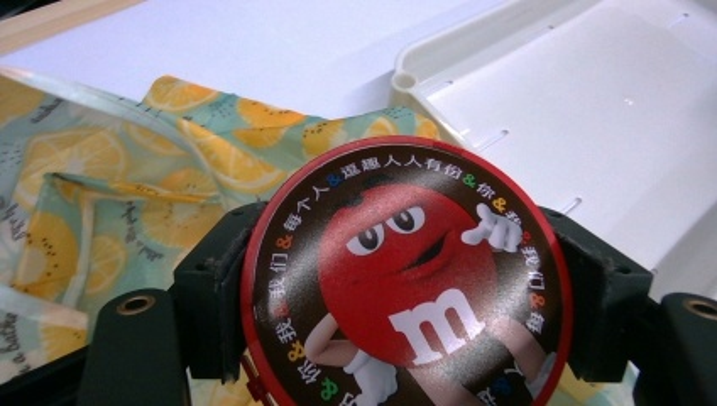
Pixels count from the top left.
Operator: How far into the scene is the patterned cloth at pixel [125, 185], counting from the camera?
A. 17.4 cm
B. 52.5 cm
C. 91.2 cm
D. 30.2 cm
Robot: A
Operator: How much further from the lens than the point at [662, 234] is the white tray at pixel [592, 109]?
A. 6.5 cm
B. 4.2 cm
Robot: B
Operator: How far is the round red candy tin at pixel [406, 279] from me, looking through this camera?
A. 3.6 cm
B. 7.1 cm
C. 28.3 cm
D. 14.2 cm
Robot: B
Operator: How far is the patterned cloth at pixel [125, 185] from the round red candy tin at pixel [406, 279]?
A. 9.1 cm
B. 16.0 cm
Robot: B
Operator: Is it the point at [271, 266] or the point at [38, 168] that's farther from the camera?
A. the point at [271, 266]
B. the point at [38, 168]
Robot: B
Operator: dist the white tray at pixel [592, 109] to the point at [597, 186]?
A. 12.9 cm
B. 6.7 cm
C. 25.0 cm
Robot: B
Operator: Now find how far the point at [486, 46] is from the point at [38, 168].
A. 48.4 cm
B. 29.3 cm
C. 79.9 cm
Robot: B
